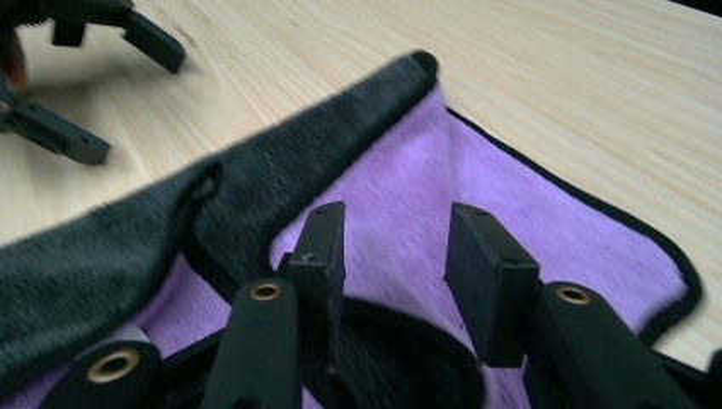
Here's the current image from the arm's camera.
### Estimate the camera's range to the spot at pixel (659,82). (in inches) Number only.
9.6

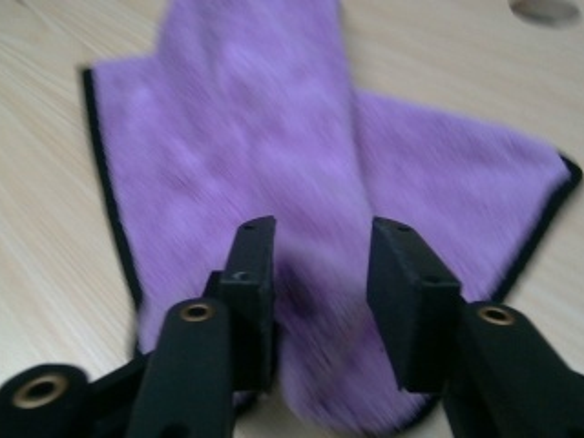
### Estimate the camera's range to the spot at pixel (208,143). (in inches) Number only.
8.5

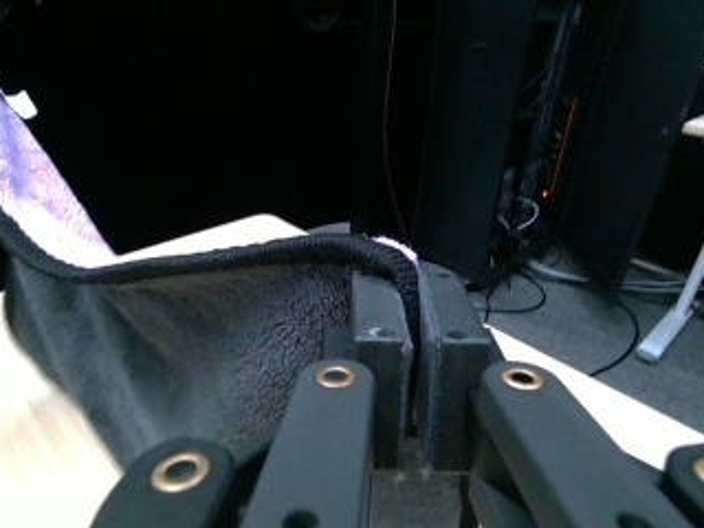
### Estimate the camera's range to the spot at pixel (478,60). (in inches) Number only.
57.0

